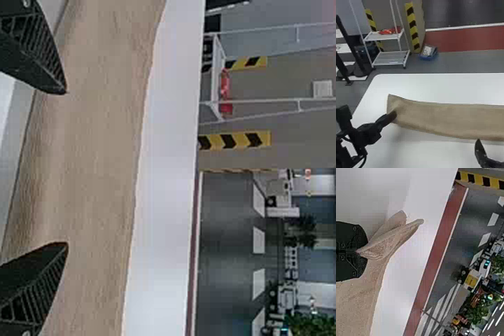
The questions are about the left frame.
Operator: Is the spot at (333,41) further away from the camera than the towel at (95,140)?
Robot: Yes.
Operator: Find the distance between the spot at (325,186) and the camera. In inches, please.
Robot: 469.1 inches.
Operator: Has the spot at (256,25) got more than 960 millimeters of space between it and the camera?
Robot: Yes.
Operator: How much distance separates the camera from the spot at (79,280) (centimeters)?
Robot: 28.4 centimeters.
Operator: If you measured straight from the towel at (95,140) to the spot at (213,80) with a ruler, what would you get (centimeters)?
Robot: 184.3 centimeters.
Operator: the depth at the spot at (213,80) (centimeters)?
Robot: 202.5 centimeters.
